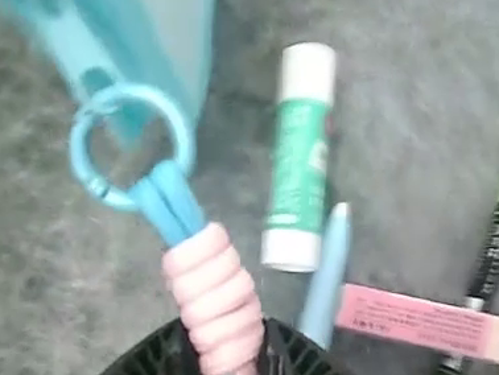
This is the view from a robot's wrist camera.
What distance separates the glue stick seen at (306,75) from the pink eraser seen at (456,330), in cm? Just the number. 10.3
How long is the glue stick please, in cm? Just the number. 8.1
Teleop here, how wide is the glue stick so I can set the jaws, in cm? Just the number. 1.8
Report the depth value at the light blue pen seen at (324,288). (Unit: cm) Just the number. 20.8
